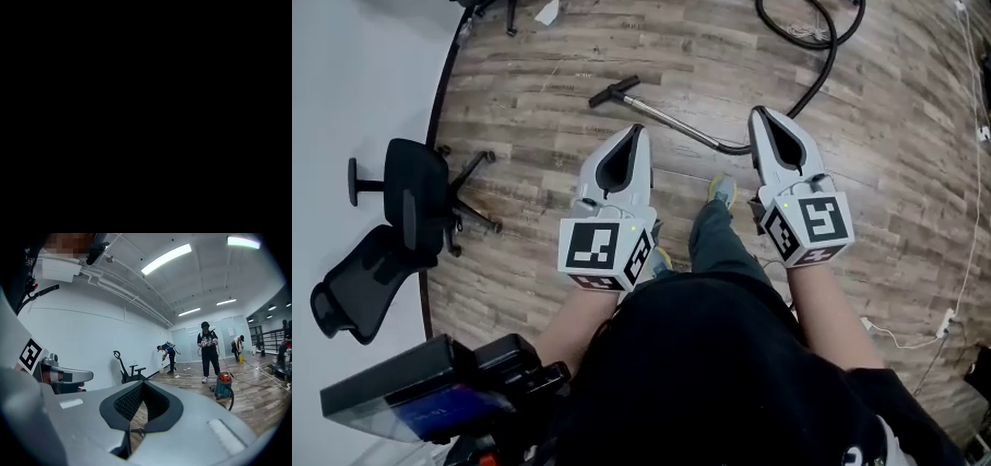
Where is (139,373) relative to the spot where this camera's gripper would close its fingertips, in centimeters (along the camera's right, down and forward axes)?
(-10.1, 47.4, 124.8)

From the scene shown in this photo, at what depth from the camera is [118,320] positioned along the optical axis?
1.987 m

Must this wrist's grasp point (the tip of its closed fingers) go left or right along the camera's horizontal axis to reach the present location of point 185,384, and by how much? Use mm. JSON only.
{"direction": "right", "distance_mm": 1129}

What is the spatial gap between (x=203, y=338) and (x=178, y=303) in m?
3.162

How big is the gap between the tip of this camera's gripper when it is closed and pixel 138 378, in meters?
1.376

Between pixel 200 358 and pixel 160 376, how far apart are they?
3.079 m

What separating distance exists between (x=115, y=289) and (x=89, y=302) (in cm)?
78.6

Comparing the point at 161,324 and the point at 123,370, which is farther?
the point at 161,324

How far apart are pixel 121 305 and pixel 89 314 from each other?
1168 mm

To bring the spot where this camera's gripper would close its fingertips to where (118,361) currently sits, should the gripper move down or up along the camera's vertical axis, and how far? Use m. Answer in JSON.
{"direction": "down", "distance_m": 0.343}

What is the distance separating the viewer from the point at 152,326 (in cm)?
350.5

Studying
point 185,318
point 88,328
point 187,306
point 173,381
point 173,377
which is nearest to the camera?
point 88,328

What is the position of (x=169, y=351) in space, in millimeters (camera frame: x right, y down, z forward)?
(980, 161, 2697)

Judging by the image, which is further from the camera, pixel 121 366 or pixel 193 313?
pixel 193 313

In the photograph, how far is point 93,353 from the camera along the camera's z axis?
52.94 inches

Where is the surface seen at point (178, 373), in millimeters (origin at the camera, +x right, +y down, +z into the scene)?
(1379, 1070, 2594)

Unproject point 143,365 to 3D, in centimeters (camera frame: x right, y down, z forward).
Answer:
(-6.2, 67.2, 250.7)

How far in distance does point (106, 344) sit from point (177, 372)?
2806 millimetres

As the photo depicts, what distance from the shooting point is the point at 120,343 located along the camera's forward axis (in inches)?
76.08

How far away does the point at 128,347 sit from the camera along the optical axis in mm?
2116

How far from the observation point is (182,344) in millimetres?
4435

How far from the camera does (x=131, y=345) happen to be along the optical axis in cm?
222.5

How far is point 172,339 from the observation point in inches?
192.57

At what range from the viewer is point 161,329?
14.188 ft

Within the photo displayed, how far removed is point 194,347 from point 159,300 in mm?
3538

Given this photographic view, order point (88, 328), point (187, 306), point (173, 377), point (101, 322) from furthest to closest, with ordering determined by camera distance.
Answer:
point (187, 306), point (173, 377), point (101, 322), point (88, 328)

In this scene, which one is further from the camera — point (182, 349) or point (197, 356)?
point (182, 349)
